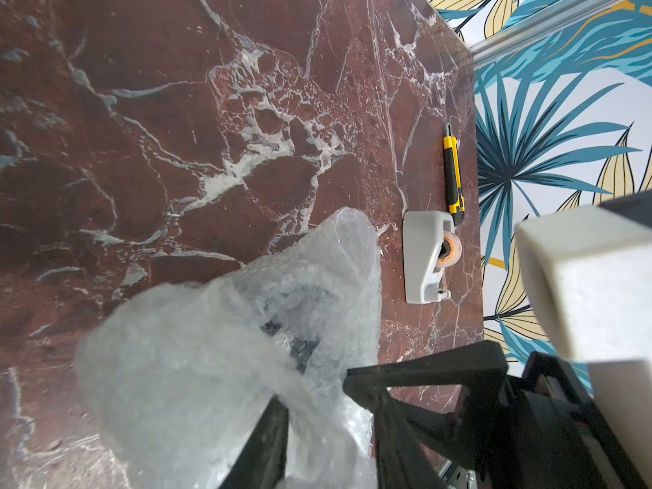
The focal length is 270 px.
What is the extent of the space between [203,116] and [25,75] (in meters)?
0.086

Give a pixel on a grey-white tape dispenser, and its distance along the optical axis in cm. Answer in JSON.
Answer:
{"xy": [425, 258], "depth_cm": 35.6}

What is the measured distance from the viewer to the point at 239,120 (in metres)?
0.216

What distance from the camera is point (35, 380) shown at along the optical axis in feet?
0.457

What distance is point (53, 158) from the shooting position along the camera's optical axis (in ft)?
0.476

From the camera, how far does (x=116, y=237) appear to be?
16.2cm

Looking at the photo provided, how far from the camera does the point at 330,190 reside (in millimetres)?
283

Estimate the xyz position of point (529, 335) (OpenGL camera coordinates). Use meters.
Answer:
(0.445, -0.186, -0.592)

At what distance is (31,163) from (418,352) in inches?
16.91

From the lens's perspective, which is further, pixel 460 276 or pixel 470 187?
pixel 470 187

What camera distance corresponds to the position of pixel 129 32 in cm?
16.8

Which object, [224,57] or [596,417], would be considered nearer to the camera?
[596,417]

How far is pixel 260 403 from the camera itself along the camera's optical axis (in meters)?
0.140

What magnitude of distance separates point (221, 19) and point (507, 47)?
64.7 cm

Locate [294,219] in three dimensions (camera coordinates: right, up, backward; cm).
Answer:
(-2.9, 2.2, -25.0)

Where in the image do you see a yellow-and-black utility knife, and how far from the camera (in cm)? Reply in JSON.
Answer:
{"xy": [454, 172], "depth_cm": 46.2}

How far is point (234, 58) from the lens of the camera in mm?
214

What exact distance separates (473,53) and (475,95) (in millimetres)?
83

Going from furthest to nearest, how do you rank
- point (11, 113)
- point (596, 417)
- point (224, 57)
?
point (224, 57) > point (11, 113) > point (596, 417)
